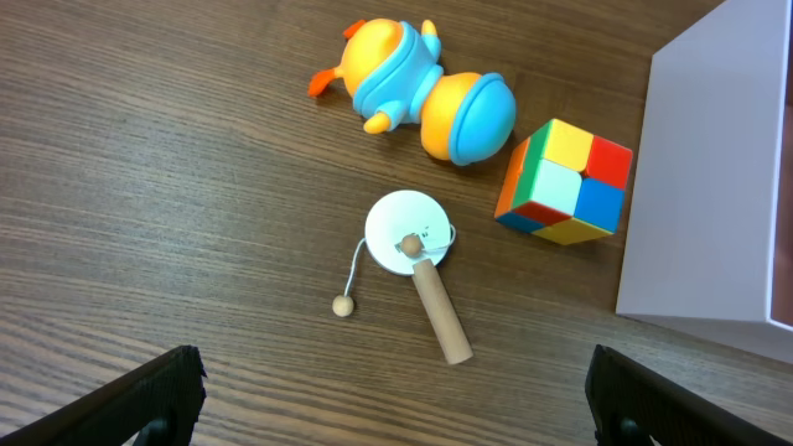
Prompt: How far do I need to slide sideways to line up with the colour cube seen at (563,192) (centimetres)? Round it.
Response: Right by 9 cm.

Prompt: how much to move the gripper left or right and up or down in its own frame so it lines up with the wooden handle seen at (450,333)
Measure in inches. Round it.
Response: Right by 1 in, down by 3 in.

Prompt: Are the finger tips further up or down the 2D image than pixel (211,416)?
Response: Up.

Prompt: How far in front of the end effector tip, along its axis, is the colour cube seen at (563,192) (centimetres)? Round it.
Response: Approx. 12 cm.

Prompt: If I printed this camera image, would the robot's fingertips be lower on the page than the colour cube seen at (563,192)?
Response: Yes.

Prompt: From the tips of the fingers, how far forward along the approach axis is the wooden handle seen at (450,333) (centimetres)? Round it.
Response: Approx. 10 cm.

